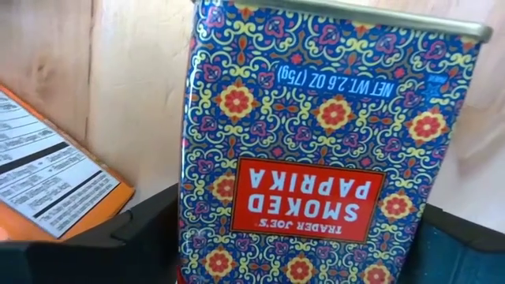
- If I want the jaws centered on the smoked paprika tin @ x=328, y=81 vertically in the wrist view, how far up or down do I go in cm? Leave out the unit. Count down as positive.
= -4.9
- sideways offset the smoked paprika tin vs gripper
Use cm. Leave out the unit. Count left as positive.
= -0.6
